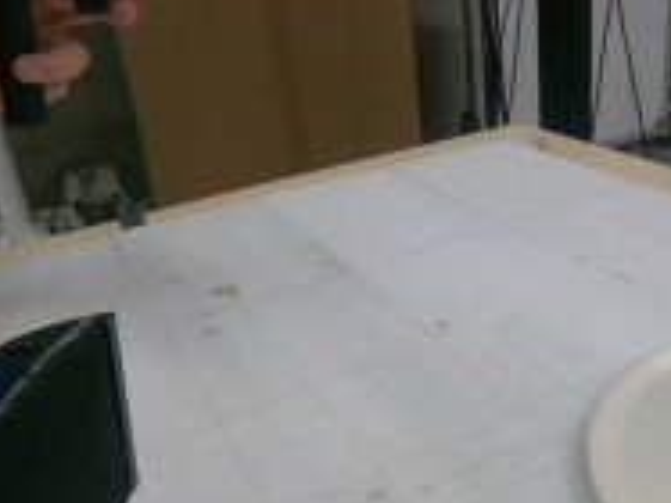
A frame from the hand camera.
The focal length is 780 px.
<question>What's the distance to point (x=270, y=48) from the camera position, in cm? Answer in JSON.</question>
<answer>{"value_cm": 211.9}</answer>
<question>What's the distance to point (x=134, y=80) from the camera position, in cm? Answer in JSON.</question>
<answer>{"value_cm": 204.6}</answer>
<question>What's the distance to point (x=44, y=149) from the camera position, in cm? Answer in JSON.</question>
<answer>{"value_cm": 269.7}</answer>
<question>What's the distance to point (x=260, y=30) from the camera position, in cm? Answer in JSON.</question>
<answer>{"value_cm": 209.7}</answer>
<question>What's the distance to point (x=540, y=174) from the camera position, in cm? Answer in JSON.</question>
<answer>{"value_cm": 66.8}</answer>
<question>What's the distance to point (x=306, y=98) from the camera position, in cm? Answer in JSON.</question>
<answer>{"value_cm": 219.1}</answer>
